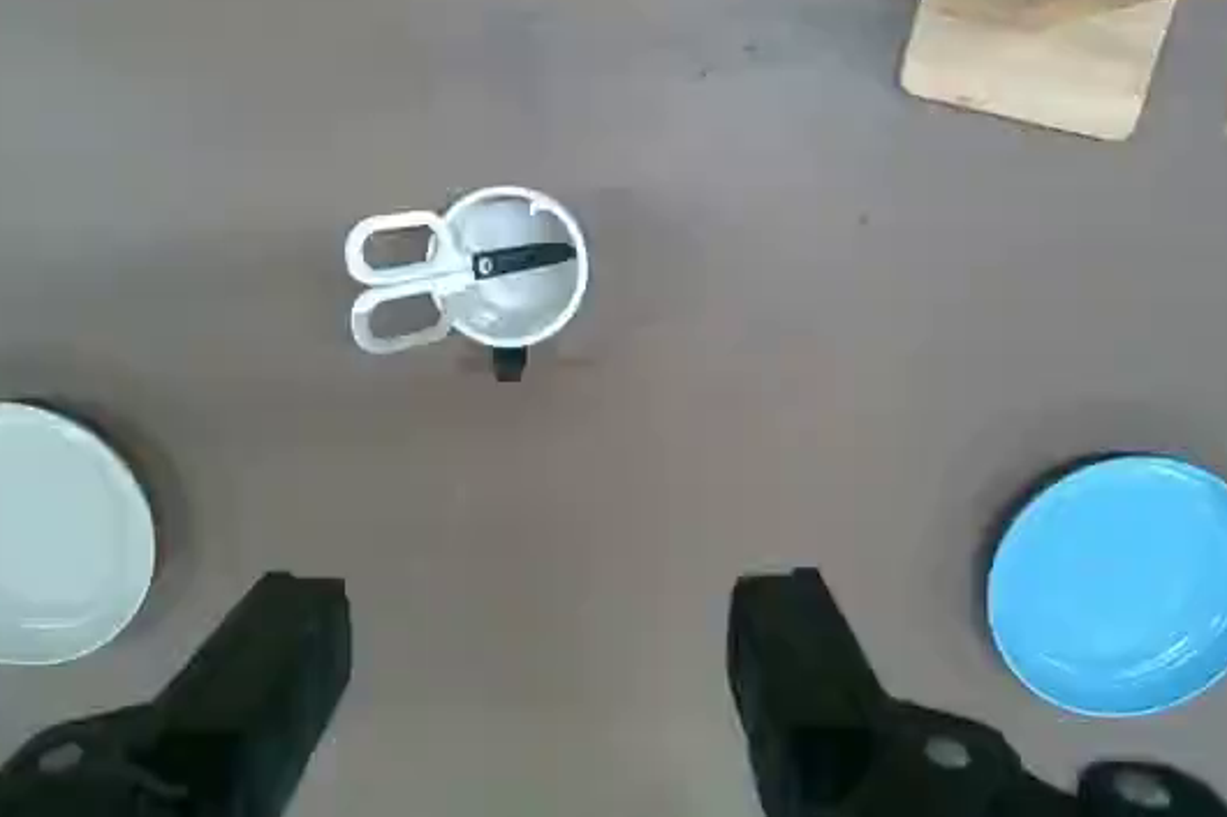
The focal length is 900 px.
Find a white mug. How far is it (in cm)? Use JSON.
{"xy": [515, 311], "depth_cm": 59.1}
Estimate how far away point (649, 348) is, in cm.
62.3
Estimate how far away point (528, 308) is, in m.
0.589
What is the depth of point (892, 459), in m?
0.635
